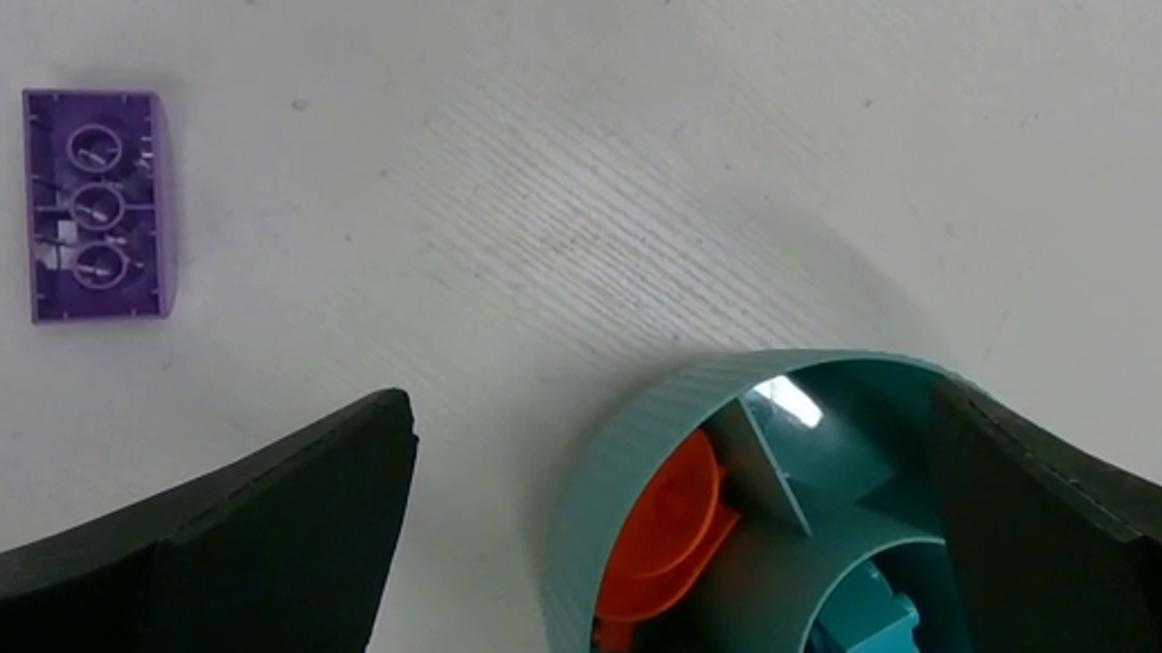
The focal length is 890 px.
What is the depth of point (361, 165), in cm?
28.4
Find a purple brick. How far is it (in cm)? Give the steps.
Location: (97, 158)
Edges: (94, 90), (103, 315)
Span in pixels = sqrt((103 - 94)^2 + (315 - 90)^2) = 225 px
Physical span ≈ 6.2 cm
Distance from the camera = focal length * physical span / span in pixels = 890 * 6.2 / 225 = 24.5 cm
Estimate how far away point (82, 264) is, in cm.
23.9
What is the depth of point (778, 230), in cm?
33.1
